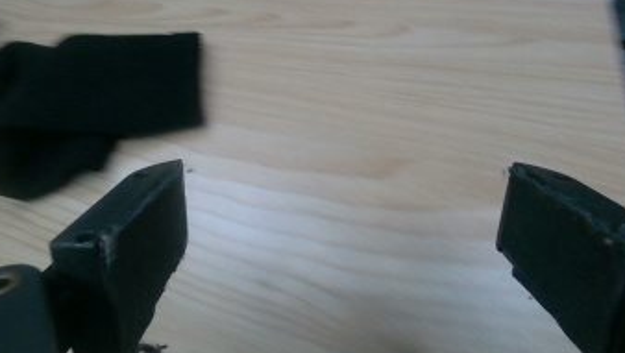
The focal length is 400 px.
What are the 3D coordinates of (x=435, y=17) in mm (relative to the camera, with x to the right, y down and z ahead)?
(73, -94, 237)

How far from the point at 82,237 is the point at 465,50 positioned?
0.21 m

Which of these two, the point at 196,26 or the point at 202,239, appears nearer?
the point at 202,239

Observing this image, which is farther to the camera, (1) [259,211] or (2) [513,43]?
(2) [513,43]

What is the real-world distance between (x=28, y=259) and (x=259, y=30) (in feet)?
0.56

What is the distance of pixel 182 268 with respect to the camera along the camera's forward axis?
155mm

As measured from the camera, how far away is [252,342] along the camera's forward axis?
5.42 inches

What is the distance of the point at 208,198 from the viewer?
0.17 m

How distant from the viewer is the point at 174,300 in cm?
14.9

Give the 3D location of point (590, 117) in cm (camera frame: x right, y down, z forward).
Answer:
(12.6, -2.7, 18.4)

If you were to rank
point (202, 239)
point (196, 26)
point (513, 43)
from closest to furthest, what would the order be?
point (202, 239)
point (513, 43)
point (196, 26)

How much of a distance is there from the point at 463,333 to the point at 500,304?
0.68 inches

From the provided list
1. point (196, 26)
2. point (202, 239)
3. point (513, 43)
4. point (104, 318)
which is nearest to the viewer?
point (104, 318)

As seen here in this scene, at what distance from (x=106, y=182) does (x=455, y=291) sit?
0.512 feet

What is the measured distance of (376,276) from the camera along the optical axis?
14.8 centimetres

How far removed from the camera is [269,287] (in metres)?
0.15

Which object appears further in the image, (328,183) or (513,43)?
(513,43)

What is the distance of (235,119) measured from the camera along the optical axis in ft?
0.66

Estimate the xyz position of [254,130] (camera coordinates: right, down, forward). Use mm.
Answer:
(-28, -23, 195)

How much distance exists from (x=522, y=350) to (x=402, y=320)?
3.8 cm

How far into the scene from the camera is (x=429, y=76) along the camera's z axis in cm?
20.8

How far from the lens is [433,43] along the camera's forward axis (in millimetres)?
223
